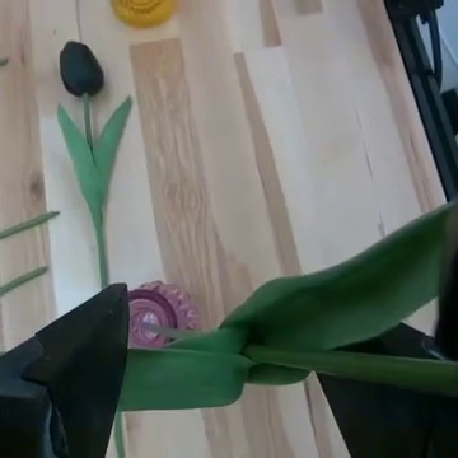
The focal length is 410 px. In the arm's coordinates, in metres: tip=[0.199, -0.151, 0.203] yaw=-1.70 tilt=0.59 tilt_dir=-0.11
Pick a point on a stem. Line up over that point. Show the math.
Stem: at (353, 369)
Where the gripper would land: (195, 324)
Gap right in the image ~ 0.023 m
Gap up in the image ~ -0.014 m
Image right, in the arm's axes = (cos(yaw), sin(yaw)) = (cos(-1.70), sin(-1.70)) = (-0.129, -0.992)
Image up, in the arm's axes = (-sin(yaw), cos(yaw)) = (0.992, -0.129)
Move = gap right * image right + gap up * image up = 0.023 * (-0.129, -0.992) + (-0.014) * (0.992, -0.129) = (-0.017, -0.021) m
New position = tip + move = (0.199, -0.151) + (-0.017, -0.021) = (0.182, -0.172) m
Length of the move = sqrt((-0.017)**2 + (-0.021)**2) = 0.027 m
Lined up already (within 0.02 m)? 0.027 >= 0.02, so no
